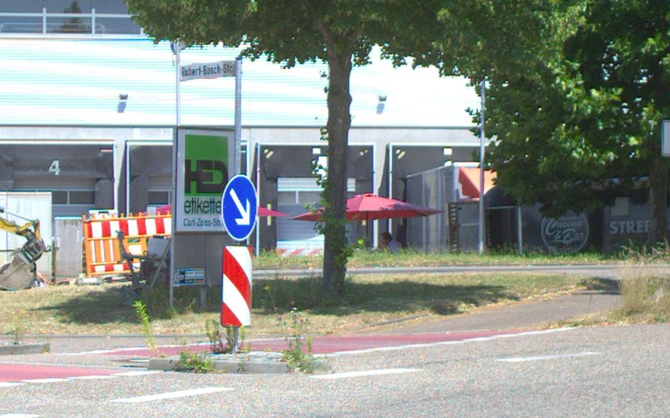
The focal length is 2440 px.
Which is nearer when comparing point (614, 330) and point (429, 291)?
point (614, 330)

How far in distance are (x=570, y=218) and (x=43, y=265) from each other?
1353 centimetres

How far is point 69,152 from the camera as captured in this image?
69.4 meters

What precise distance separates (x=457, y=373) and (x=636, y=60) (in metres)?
22.7

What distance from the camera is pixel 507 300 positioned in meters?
34.1

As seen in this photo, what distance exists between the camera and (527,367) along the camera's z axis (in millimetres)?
22694

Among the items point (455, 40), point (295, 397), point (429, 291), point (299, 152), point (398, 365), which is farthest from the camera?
point (299, 152)

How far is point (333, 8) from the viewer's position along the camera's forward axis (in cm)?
3267

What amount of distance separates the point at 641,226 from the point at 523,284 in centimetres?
1253

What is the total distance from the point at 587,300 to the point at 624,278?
11.1 feet

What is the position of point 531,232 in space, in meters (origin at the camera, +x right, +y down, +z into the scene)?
(3.86, 0.47, 48.30)

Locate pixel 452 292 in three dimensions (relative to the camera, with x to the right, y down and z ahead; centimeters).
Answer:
(167, 118, 3487)

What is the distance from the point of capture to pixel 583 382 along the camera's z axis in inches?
829

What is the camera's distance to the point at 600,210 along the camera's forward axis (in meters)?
48.4

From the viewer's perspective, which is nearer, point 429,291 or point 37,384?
point 37,384

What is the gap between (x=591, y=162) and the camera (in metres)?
43.7

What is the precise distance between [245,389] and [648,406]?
3.23 m

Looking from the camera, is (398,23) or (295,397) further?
(398,23)

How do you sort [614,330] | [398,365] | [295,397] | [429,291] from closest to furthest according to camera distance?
1. [295,397]
2. [398,365]
3. [614,330]
4. [429,291]

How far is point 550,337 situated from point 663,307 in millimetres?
3350

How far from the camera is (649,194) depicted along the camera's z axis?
4851cm

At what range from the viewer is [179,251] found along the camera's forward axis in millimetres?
37747

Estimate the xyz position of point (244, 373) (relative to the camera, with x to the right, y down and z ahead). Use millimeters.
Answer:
(-806, 1451, 21616)
